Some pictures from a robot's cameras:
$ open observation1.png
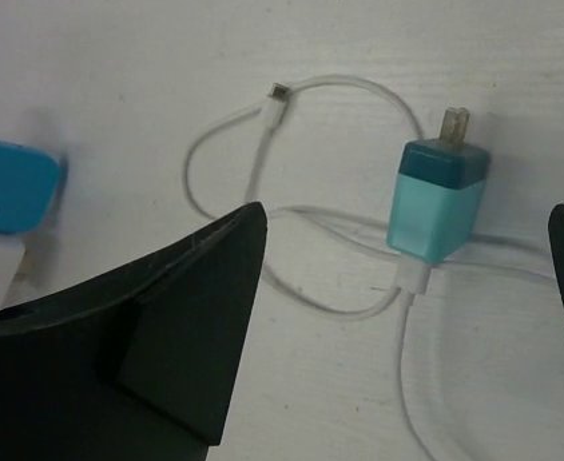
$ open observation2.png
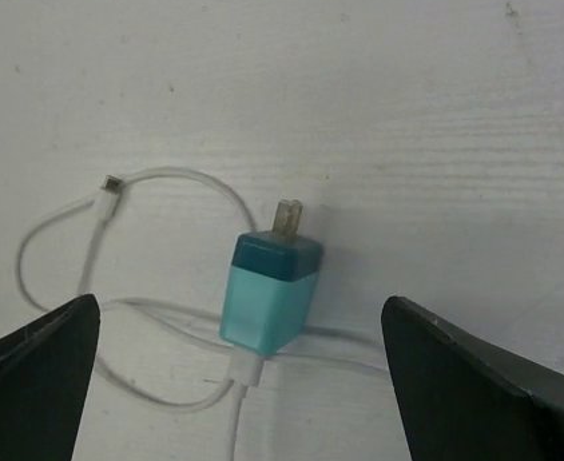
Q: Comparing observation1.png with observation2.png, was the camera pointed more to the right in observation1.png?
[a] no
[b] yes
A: [a]
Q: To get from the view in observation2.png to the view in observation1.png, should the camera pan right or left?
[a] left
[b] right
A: [a]
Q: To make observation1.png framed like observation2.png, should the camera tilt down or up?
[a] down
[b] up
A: [b]
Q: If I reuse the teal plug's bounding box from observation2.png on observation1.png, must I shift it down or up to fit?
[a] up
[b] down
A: [a]
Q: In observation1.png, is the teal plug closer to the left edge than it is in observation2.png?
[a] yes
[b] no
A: [b]
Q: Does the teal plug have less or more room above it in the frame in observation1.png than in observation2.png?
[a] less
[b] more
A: [a]
